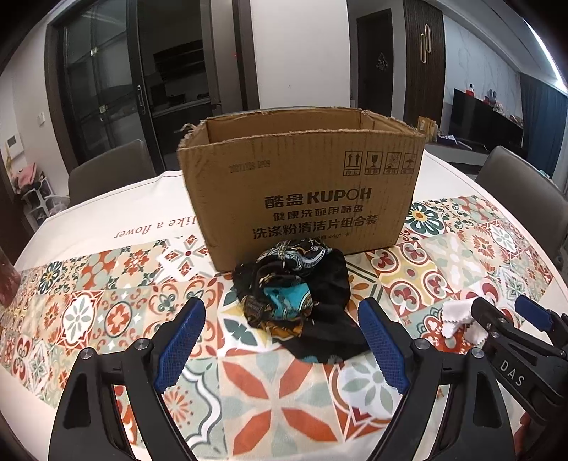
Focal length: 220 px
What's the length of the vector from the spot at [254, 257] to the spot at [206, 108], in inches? 126.8 inches
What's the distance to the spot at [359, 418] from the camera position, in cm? 12.5 centimeters
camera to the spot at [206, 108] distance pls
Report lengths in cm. 258.9 centimeters
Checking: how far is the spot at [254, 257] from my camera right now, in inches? 9.3 inches
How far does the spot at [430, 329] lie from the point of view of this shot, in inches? 6.8 inches
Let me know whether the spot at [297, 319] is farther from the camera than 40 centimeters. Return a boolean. false
